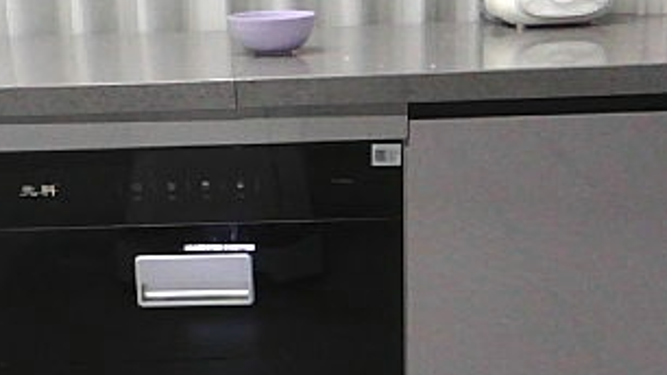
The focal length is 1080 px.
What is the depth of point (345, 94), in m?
1.40
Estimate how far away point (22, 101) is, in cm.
142.2
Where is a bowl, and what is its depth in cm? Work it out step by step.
Pixel: (271, 33)
Endpoints: (232, 35), (311, 30)
Apparent span = sqrt((311 - 232)^2 + (35 - 30)^2) = 79 px
Real span: about 11.5 cm
Depth = focal length * real span / apparent span = 1080 * 11.5 / 79 = 157.2 cm
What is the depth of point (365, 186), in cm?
144.7
